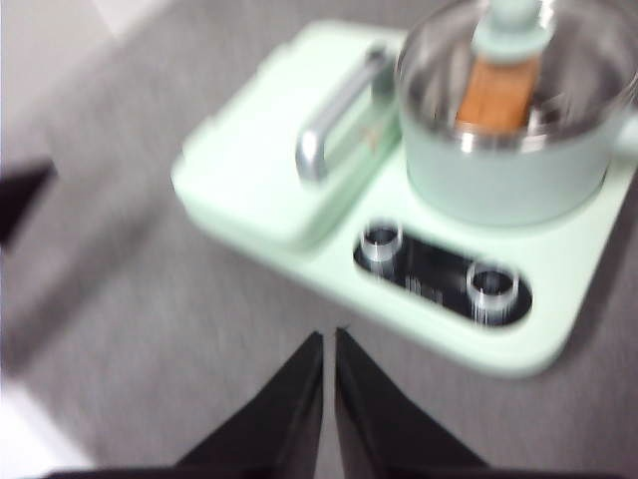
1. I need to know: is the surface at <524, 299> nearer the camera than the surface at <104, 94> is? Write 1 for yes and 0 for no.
1
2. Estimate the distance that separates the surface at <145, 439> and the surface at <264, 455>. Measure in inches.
14.0
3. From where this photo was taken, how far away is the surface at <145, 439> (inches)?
14.5
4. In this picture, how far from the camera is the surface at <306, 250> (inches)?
14.2
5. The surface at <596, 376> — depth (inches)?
12.2
